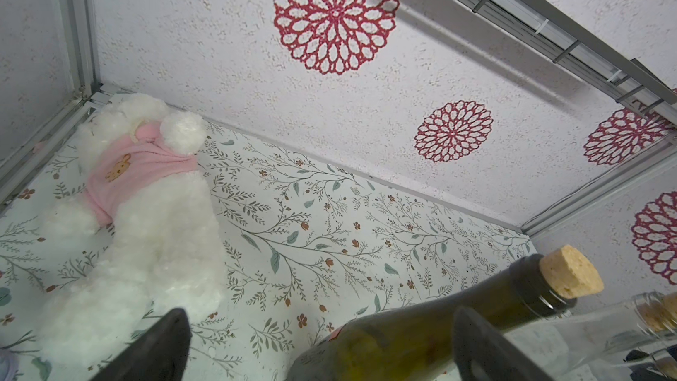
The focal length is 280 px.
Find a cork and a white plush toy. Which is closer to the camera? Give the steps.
Cork: at (569, 273), depth ~ 13.2 cm
White plush toy: at (146, 190), depth ~ 31.9 cm
Compare the depths: 13.2 < 31.9
Answer: cork
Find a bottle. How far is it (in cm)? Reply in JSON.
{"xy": [389, 350], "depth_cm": 21.4}
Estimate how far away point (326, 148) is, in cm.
64.8
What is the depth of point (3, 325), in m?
0.27
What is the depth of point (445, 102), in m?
0.58
